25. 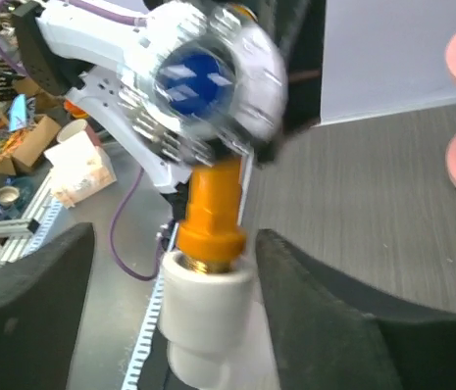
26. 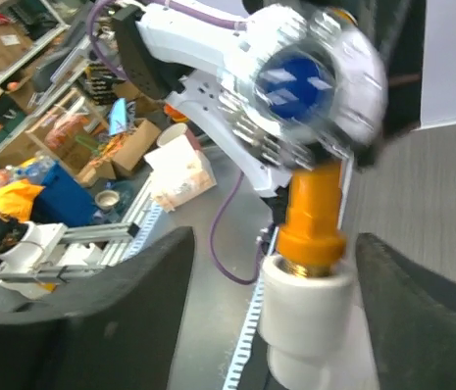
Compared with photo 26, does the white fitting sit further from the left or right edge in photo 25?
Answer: right
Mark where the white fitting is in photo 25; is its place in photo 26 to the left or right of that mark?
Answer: right
